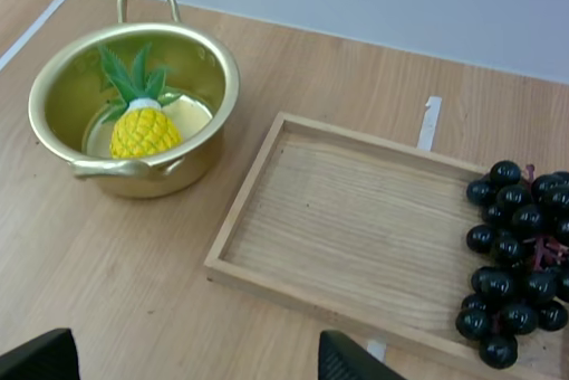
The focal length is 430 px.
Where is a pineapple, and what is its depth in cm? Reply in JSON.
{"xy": [145, 131], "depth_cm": 33.4}
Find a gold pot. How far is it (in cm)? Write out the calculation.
Position in the image: (68, 93)
Endpoints: (79, 39), (206, 169)
Size in pixels = √((206 − 79)² + (169 − 39)²) = 182 px
Actual size ≈ 15.8 cm
Depth = focal length × actual size ÷ size in pixels = 430 × 15.8 ÷ 182 = 37.3 cm
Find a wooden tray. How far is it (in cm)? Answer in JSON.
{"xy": [346, 226], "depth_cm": 33.8}
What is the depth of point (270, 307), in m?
0.317
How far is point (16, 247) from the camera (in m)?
0.351
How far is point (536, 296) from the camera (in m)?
0.265
